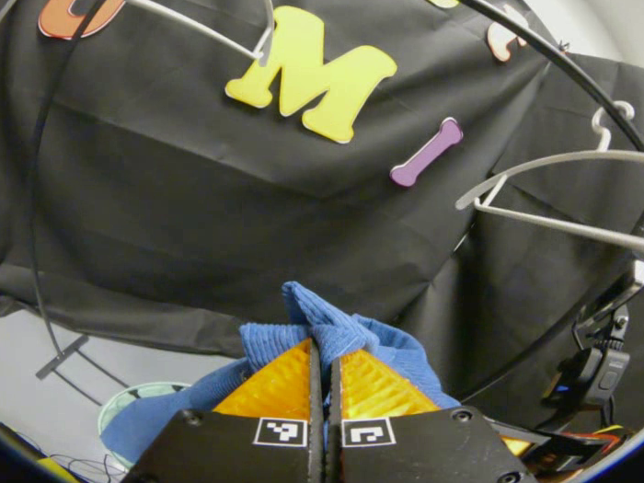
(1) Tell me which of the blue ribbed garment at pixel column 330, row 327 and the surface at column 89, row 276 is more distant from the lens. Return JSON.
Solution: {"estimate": "surface at column 89, row 276"}
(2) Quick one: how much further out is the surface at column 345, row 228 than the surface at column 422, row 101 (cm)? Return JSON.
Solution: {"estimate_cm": 22.9}
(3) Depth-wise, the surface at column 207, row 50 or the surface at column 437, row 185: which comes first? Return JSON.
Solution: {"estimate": "surface at column 207, row 50"}
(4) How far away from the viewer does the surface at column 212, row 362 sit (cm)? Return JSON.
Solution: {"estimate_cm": 120.1}
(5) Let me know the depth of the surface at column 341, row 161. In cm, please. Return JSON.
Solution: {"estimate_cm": 74.0}
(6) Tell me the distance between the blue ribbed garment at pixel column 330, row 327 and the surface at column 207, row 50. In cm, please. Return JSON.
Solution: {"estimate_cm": 64.0}
